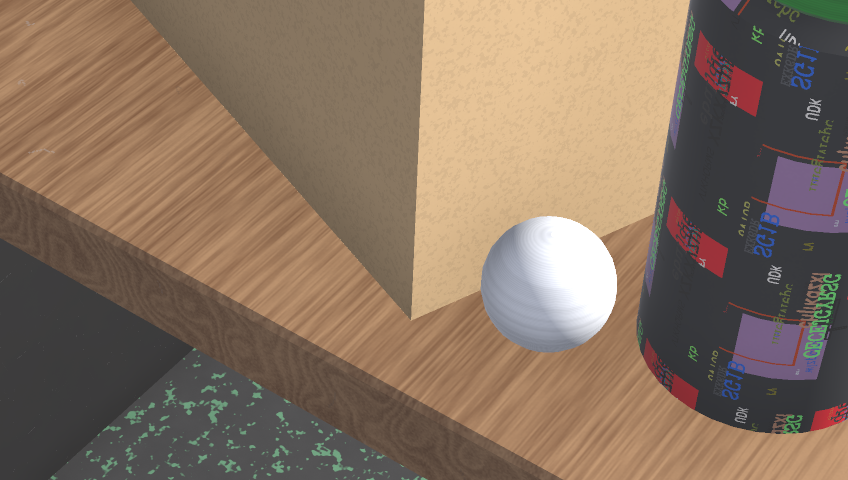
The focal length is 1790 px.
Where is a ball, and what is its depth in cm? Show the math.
Location: (548, 284)
Edges: (549, 216), (549, 352)
Size in the image = 352 - 216 = 136 px
Physical size ~ 3.7 cm
Distance = focal length * physical size / size in the image = 1790 * 3.7 / 136 = 48.7 cm
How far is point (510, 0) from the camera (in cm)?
45.2
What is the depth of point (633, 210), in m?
0.540
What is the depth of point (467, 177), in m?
0.485
